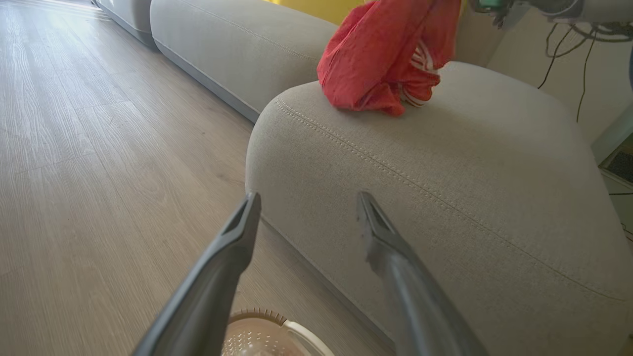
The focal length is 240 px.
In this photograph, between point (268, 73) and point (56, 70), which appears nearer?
point (268, 73)

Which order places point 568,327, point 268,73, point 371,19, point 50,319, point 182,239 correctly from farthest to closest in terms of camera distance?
1. point 268,73
2. point 182,239
3. point 50,319
4. point 371,19
5. point 568,327

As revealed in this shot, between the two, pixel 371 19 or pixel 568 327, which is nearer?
pixel 568 327

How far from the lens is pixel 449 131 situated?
0.354m

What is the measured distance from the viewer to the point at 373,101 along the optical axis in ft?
1.161

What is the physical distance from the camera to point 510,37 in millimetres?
1105

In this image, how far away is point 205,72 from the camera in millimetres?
973

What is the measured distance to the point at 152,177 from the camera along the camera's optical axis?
2.148ft

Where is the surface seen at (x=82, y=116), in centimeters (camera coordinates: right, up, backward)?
(-80.0, 18.7, -80.4)

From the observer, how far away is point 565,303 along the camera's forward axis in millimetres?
223

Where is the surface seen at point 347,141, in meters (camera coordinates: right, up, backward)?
(0.046, 0.040, -0.330)

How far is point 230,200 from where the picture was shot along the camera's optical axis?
0.643m

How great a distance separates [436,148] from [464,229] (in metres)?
0.113

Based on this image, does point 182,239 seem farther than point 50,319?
Yes

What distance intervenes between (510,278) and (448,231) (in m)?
0.073

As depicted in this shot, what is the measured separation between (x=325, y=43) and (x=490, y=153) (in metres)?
0.547

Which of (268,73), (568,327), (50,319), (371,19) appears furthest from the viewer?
(268,73)

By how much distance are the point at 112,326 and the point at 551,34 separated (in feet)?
5.839

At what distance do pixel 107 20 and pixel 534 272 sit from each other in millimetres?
2686

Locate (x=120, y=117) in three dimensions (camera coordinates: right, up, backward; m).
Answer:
(-0.685, 0.189, -0.839)

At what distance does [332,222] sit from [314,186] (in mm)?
59

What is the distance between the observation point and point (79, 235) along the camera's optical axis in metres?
0.491

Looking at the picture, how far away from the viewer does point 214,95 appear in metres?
1.101
